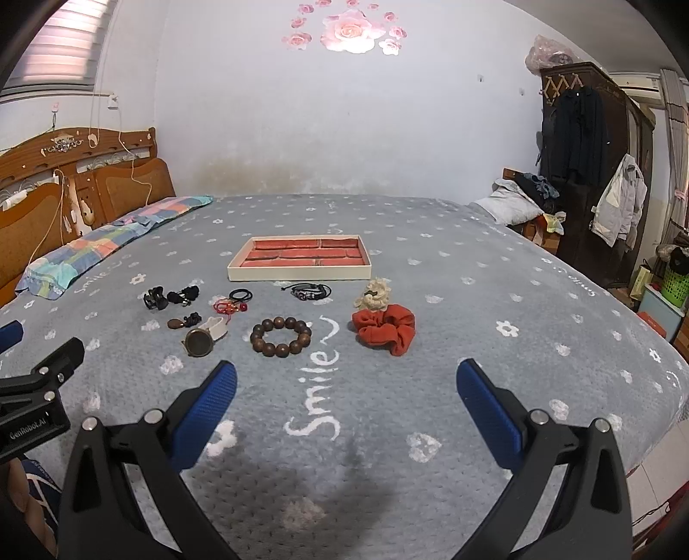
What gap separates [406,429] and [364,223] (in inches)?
35.43

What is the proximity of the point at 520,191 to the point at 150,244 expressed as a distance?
86.73 inches

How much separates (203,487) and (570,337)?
0.625 meters

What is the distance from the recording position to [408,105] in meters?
1.481

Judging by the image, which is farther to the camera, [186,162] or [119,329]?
[186,162]

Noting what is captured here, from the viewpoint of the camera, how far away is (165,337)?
36.7cm

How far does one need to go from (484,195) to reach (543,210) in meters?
0.493

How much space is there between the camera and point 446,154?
1.645m

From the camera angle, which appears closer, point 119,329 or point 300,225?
point 119,329

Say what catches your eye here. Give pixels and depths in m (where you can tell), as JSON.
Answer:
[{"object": "floor", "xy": [663, 443]}, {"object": "watch", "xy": [202, 337], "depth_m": 0.345}, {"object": "orange scrunchie", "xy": [385, 328], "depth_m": 0.370}, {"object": "wooden bead bracelet", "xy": [280, 335]}]

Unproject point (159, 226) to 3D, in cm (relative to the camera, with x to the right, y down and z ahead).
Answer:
(-90.9, -27.5, 104.6)

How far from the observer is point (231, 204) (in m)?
1.434

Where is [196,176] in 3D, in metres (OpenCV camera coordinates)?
(-1.091, -0.781, 1.612)

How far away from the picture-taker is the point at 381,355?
36.7 cm

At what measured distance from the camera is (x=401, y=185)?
174.5cm

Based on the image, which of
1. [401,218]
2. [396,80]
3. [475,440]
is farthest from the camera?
[396,80]

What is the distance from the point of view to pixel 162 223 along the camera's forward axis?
106.9cm

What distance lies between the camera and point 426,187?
1.753 metres
